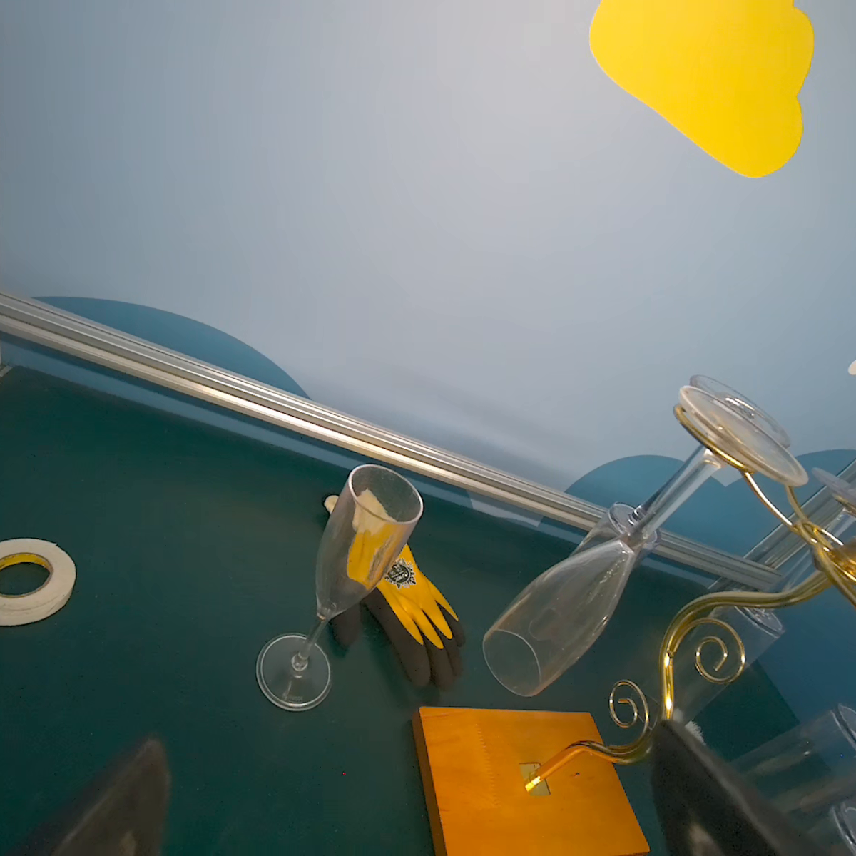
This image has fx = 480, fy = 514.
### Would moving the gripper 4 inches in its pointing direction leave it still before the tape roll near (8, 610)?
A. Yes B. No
A

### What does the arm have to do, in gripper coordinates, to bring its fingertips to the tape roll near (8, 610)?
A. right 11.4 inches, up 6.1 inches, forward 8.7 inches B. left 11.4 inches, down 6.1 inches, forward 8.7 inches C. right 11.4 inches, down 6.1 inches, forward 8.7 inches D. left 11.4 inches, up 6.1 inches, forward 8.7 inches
B

